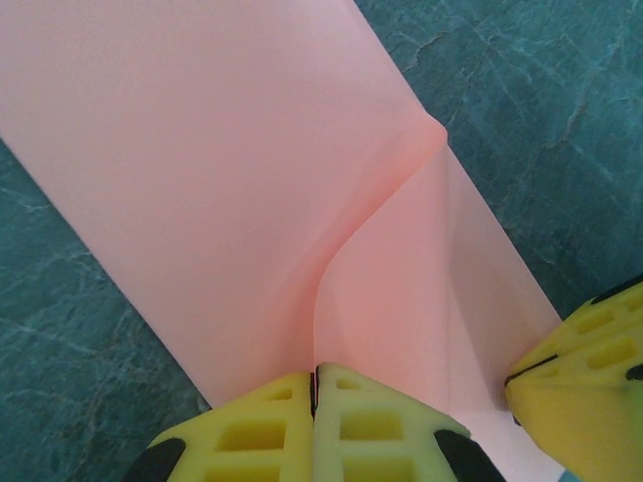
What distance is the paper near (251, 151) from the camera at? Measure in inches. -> 3.9
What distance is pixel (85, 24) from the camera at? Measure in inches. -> 3.5
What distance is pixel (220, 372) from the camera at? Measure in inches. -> 3.5
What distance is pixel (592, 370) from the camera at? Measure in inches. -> 3.5
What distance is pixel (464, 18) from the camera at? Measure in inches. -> 5.0
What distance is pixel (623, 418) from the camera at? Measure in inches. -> 3.1
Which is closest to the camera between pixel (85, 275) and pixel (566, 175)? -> pixel (85, 275)
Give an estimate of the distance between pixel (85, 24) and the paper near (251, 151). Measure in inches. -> 1.8
